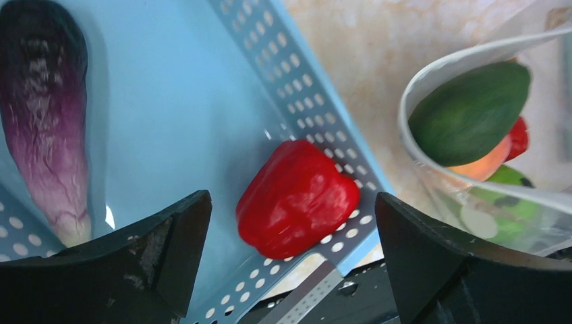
Query: Scrolling through this picture from its lower end, which of the purple eggplant or the red pepper @ (299, 200) do you come across first?
Result: the red pepper
Query: If you scanned the image starting at its left edge, which would you reach last, the purple eggplant or the red pepper @ (299, 200)?
Result: the red pepper
Query: Which vertical rule-of-thirds line is the purple eggplant nearer to: right or left?
Result: left
